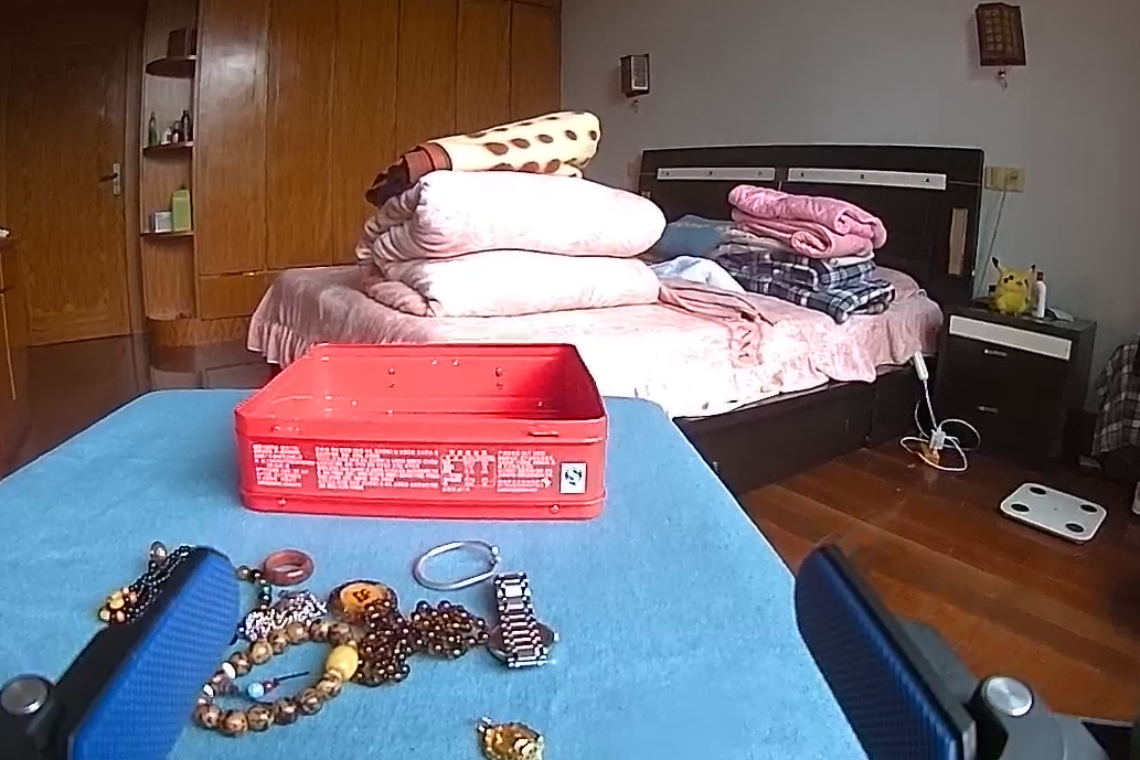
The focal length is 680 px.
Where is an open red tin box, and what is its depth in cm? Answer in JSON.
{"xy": [422, 449], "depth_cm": 42.3}
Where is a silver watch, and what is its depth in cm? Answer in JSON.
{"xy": [521, 623], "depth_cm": 30.5}
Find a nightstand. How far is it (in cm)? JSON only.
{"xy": [1012, 364], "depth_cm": 173.3}
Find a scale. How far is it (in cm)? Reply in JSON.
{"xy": [1053, 513], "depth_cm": 136.8}
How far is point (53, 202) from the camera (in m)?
3.27
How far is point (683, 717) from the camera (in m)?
0.25
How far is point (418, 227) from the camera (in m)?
1.43
